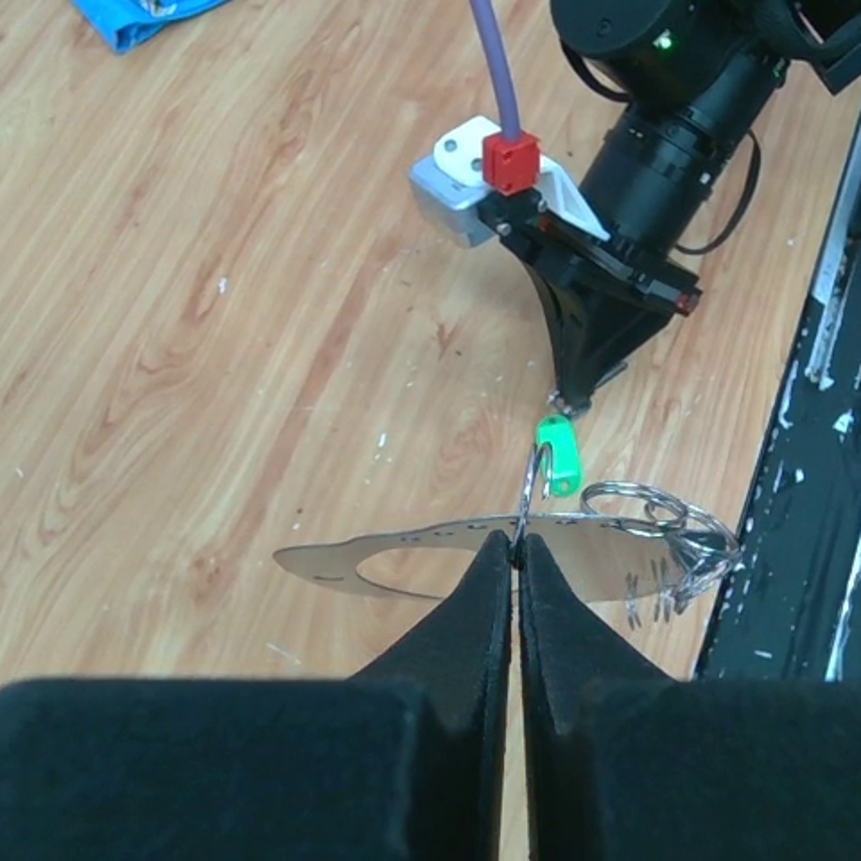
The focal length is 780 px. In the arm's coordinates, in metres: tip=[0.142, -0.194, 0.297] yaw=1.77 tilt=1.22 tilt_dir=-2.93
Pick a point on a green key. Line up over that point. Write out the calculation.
Green key: at (553, 431)
Going straight down, the gripper lands at: (538, 654)
Error right in the image ≈ 0.007 m
Error up in the image ≈ 0.128 m
Image right, in the arm's axes = (cos(yaw), sin(yaw)) = (cos(1.77), sin(1.77)) = (-0.198, 0.980)
Image up, in the arm's axes = (-sin(yaw), cos(yaw)) = (-0.980, -0.198)
Move = error right × image right + error up × image up = 0.007 × (-0.198, 0.980) + 0.128 × (-0.980, -0.198) = (-0.127, -0.018) m
Target = tip + move = (0.142, -0.194) + (-0.127, -0.018) = (0.015, -0.212) m
Distance to move = √((-0.127)² + (-0.018)²) = 0.128 m
Lined up already (within 0.02 m)? 0.128 ≥ 0.02, so no
